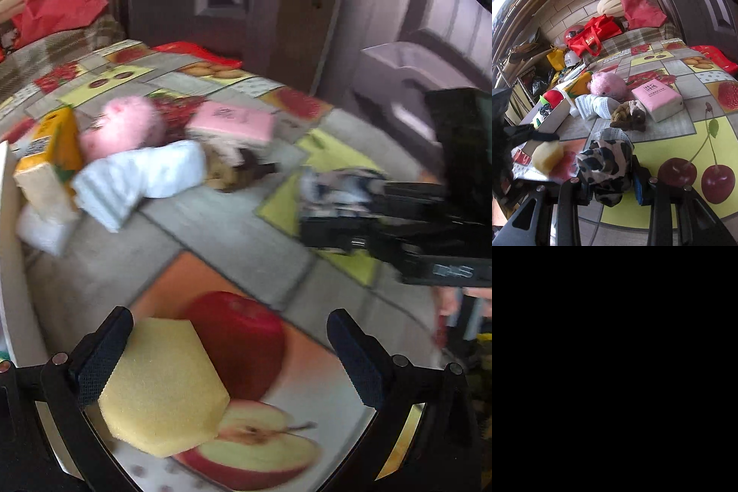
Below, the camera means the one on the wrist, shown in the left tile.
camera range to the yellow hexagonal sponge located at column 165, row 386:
9.0 cm.
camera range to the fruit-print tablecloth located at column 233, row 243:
15.8 cm.
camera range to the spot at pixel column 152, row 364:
9.6 cm.
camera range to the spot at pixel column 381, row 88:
40.3 cm.
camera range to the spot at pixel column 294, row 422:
10.3 cm.
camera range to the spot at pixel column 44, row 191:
9.2 cm.
